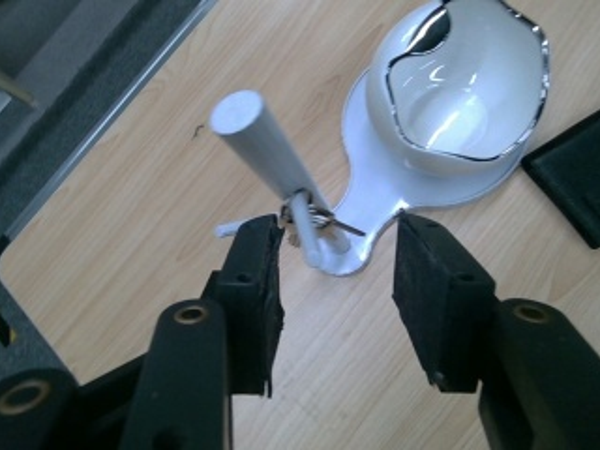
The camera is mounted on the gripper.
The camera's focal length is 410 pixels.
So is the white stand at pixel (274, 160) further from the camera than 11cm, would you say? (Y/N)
Y
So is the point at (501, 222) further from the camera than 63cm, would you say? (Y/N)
N
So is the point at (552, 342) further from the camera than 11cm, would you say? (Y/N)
N
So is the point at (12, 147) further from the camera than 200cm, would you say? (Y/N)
N
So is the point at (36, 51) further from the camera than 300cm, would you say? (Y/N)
N
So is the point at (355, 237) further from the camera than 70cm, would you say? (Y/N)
N
